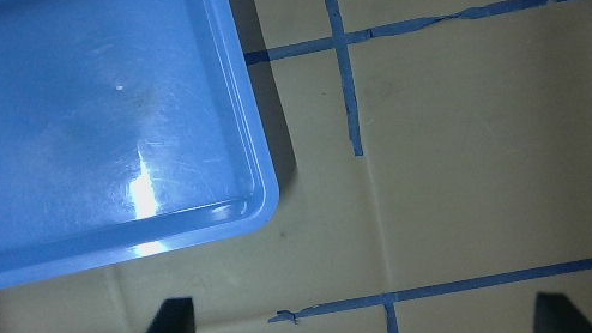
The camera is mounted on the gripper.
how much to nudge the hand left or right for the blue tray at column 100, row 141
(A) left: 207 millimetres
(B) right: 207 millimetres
A

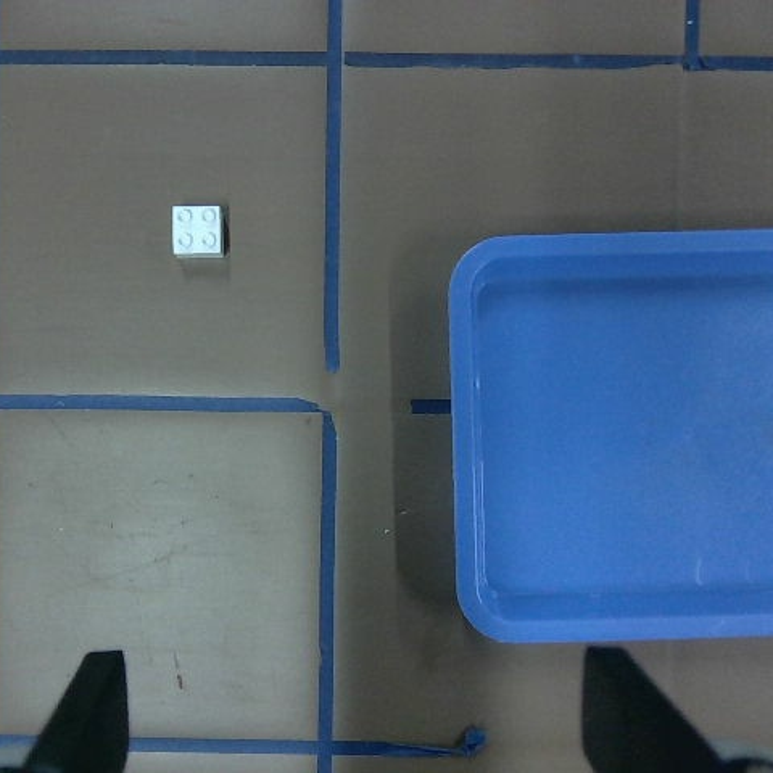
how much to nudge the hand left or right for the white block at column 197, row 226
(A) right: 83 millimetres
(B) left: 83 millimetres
B

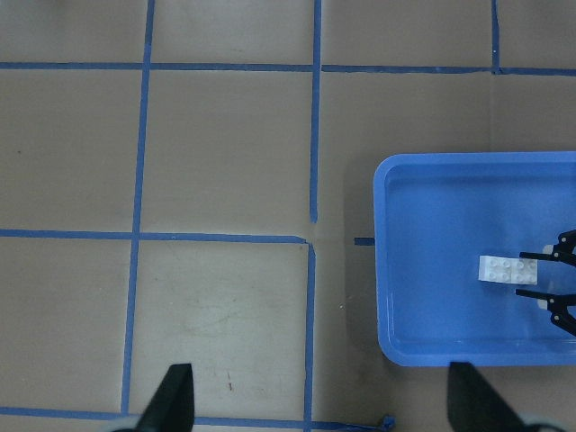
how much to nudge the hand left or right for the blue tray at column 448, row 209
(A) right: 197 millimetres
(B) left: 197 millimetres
A

